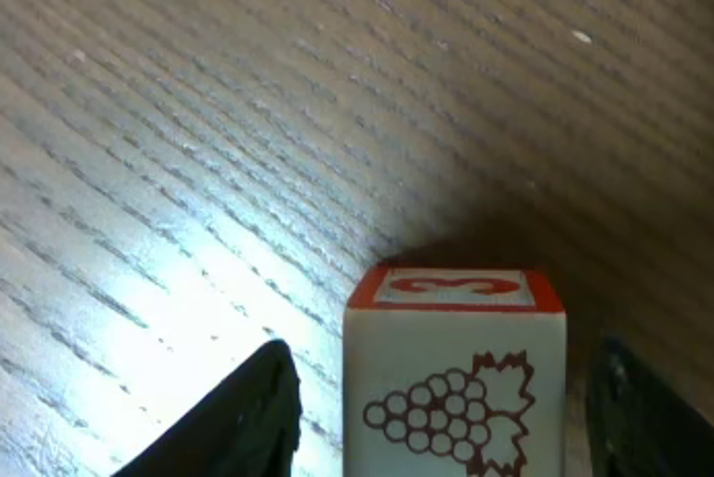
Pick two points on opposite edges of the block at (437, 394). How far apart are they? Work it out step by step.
Physical span ≈ 2.8 cm
Edge pixels: (345, 394), (564, 394)
Span in pixels = 564 - 345 = 219 px
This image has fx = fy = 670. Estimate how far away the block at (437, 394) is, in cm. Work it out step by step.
Distance = focal length × physical span / span in pixels = 670 × 2.8 / 219 = 8.6 cm
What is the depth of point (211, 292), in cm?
12.0
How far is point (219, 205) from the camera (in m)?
0.12
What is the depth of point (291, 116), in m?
0.12
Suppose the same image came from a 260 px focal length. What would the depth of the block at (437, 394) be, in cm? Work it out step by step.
Distance = focal length × physical span / span in pixels = 260 × 2.8 / 219 = 3.3 cm
